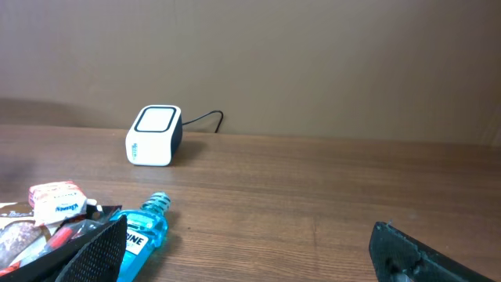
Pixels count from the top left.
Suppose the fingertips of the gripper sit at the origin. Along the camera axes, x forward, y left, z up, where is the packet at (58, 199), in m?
(0.227, 0.243, -0.041)

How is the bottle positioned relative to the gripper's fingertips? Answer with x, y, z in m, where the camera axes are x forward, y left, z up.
(0.209, 0.122, -0.064)

